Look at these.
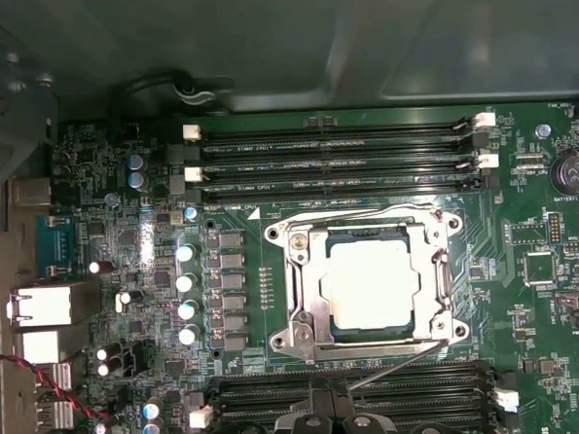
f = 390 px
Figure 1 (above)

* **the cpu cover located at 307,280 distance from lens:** 0.191 m
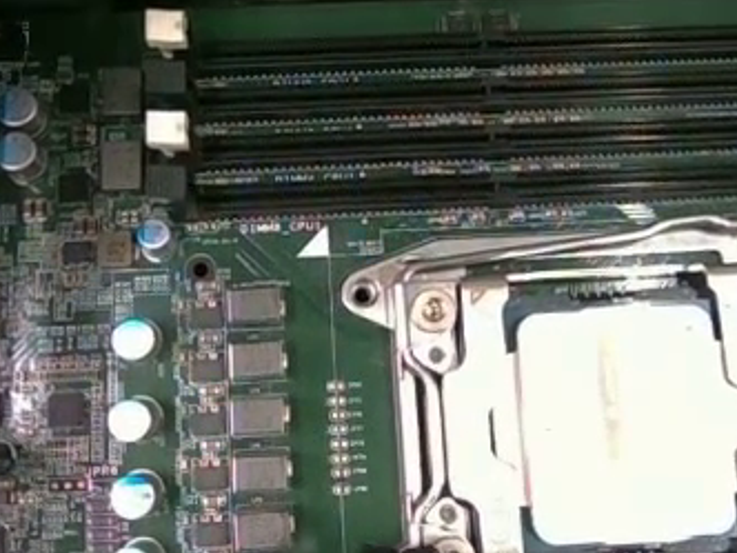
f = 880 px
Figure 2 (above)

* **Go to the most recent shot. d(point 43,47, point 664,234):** 0.134 m
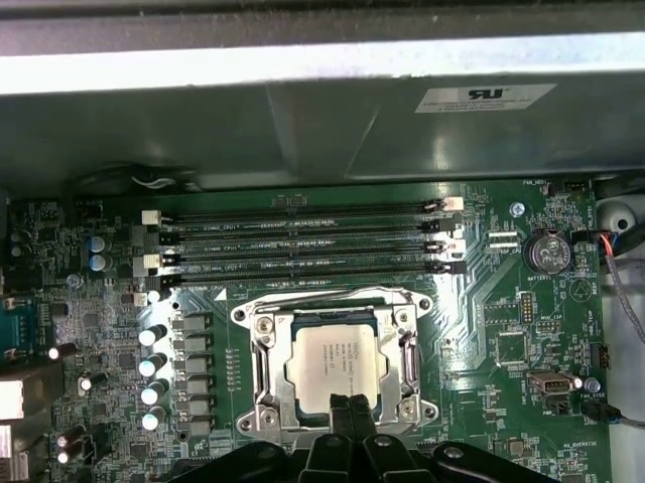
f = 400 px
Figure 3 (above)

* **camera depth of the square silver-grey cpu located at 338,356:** 0.195 m
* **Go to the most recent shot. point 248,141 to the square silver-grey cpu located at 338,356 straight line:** 0.113 m
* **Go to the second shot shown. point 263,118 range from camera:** 0.178 m
